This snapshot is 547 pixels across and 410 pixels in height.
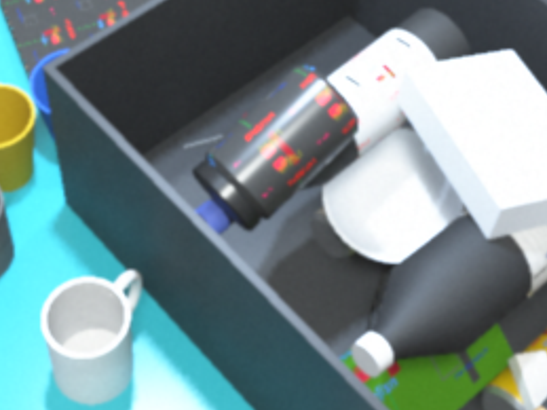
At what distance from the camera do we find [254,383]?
40.86 inches

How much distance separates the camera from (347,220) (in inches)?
44.05

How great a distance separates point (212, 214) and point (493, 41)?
0.349 metres

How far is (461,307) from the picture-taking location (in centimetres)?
94.2

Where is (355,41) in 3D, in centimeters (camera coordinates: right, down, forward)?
(9.2, -18.3, 131.3)

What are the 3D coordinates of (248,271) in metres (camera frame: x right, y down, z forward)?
(-0.019, 0.050, 0.907)

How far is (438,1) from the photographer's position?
118.9 cm

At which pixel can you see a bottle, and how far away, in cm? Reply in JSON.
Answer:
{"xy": [480, 275], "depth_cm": 95.5}

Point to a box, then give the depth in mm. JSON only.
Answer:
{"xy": [503, 144], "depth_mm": 990}

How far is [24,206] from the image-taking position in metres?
1.181

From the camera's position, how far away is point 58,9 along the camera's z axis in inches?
50.71

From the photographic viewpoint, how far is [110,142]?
38.28 inches

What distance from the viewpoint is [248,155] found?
0.951 m
